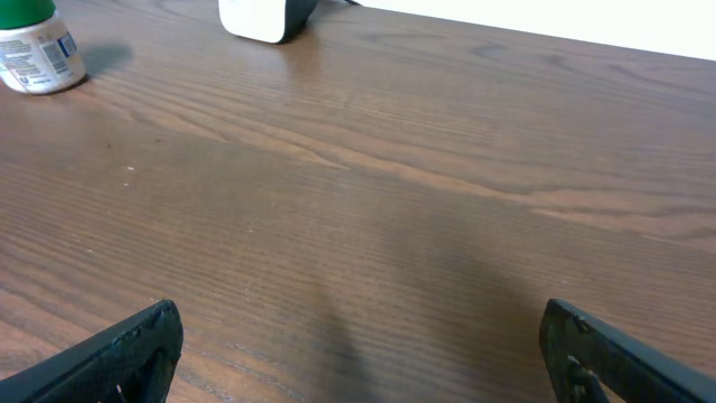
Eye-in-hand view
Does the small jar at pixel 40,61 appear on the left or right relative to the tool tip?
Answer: left
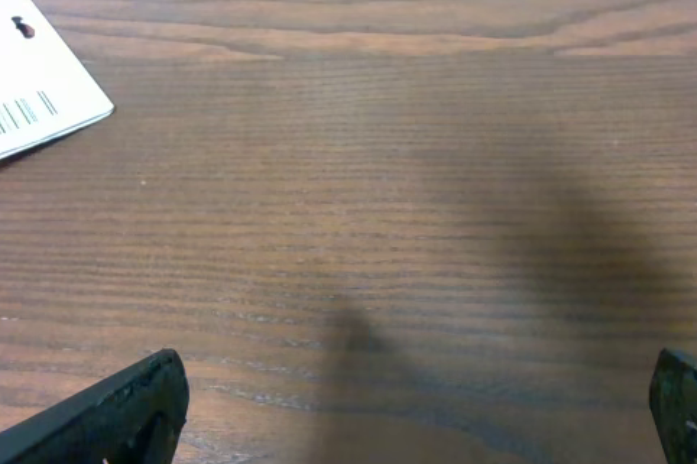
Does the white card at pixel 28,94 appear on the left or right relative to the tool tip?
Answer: left
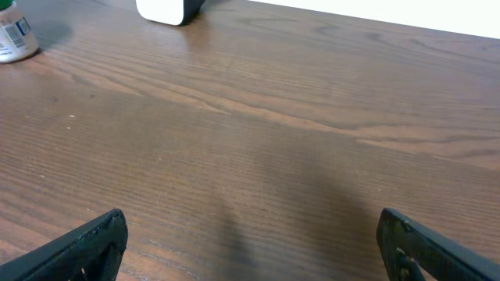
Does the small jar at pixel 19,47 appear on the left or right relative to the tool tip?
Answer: left
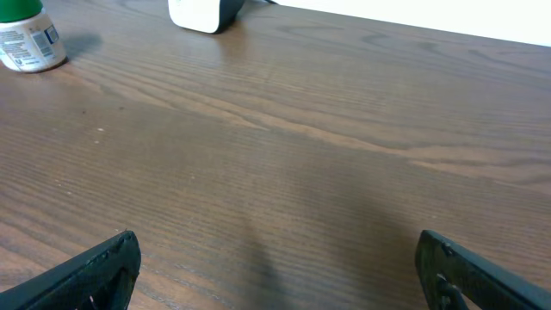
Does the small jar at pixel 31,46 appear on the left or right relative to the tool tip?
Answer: left
